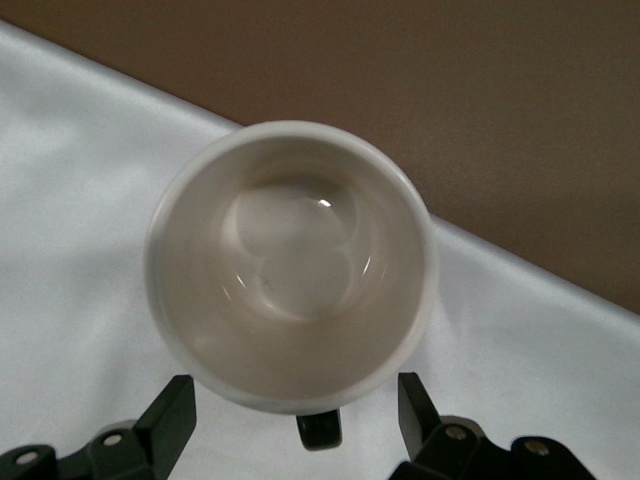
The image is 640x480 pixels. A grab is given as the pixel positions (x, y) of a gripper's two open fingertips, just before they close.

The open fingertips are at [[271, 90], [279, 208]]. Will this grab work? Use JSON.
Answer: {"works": true}

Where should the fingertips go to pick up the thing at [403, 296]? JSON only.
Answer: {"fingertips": [[292, 309], [383, 409]]}

